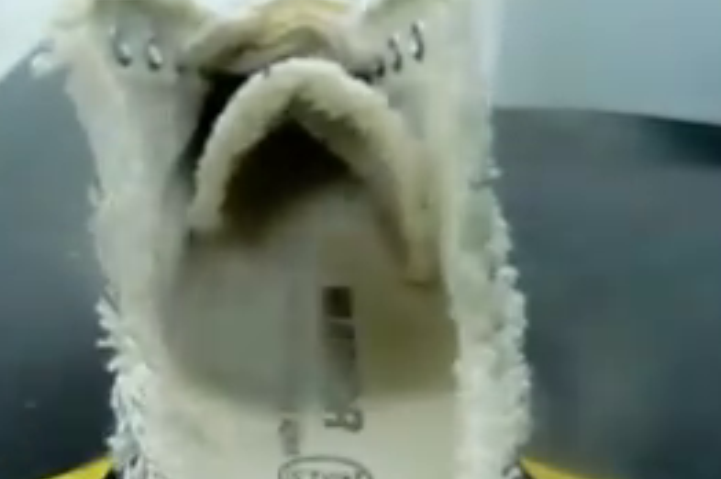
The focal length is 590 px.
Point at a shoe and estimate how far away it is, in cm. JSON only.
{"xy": [295, 304], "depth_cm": 13.6}
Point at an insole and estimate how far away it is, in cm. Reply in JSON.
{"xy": [323, 439], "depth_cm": 11.1}
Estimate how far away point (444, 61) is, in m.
0.12
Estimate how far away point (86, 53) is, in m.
0.10
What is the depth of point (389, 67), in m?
0.14
